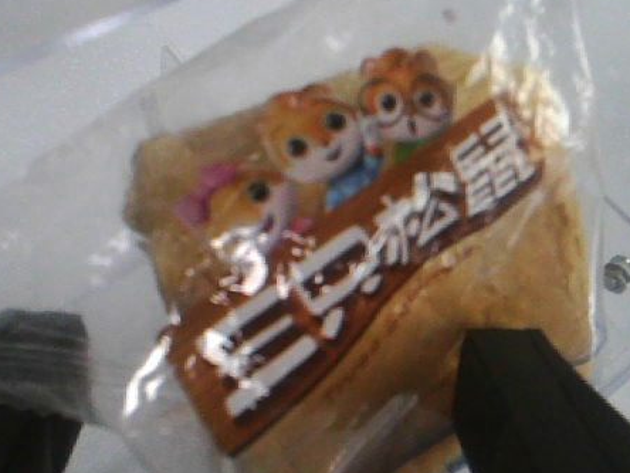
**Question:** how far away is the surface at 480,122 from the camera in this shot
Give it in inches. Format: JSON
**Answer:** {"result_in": 4.0}

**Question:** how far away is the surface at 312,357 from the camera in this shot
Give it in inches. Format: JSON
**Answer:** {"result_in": 3.6}

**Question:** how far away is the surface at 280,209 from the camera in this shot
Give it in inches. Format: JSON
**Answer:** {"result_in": 3.6}

